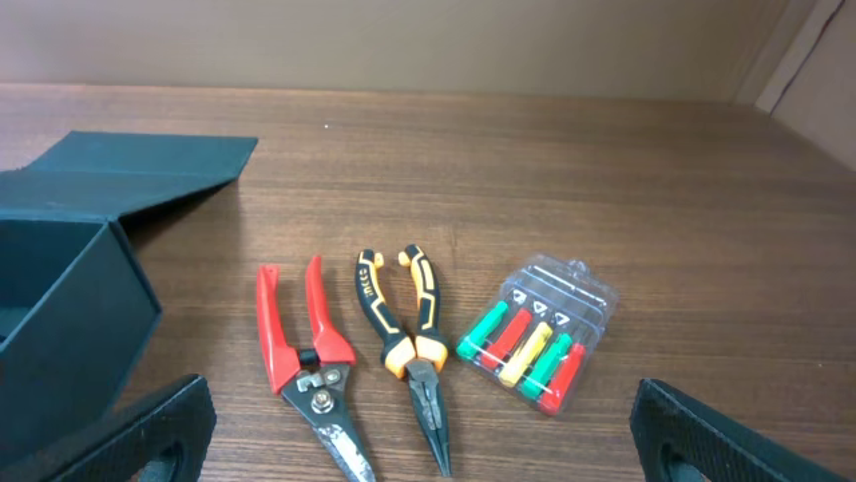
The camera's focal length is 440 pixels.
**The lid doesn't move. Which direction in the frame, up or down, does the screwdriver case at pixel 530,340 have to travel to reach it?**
up

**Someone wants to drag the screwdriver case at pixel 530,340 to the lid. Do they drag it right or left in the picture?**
left

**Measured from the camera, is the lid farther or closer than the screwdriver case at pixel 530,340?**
farther

